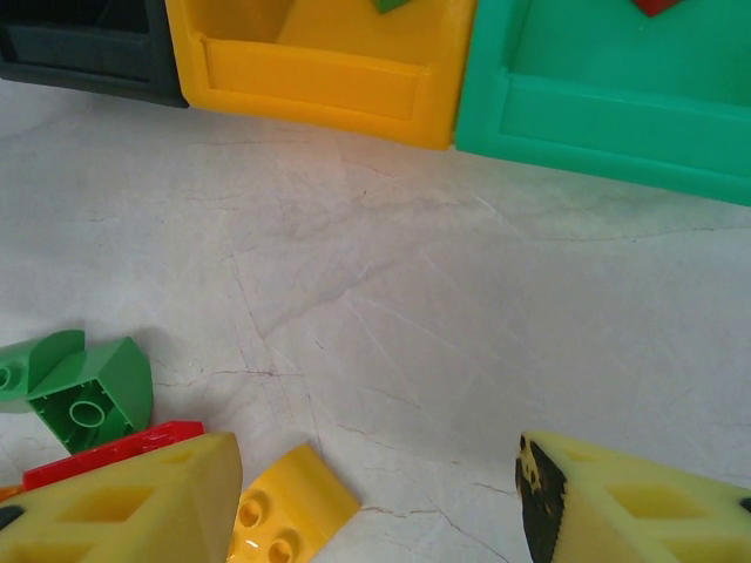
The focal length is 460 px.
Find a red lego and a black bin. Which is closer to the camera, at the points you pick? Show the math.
Red lego: pixel (176, 431), depth ≈ 16.9 cm
Black bin: pixel (95, 46), depth ≈ 20.9 cm
Compare the depths: 16.9 < 20.9
Closer to the camera: red lego
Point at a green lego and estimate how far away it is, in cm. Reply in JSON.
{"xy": [95, 399], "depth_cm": 17.9}
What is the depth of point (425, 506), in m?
0.164
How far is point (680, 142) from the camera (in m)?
0.147
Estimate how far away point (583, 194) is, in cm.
18.8
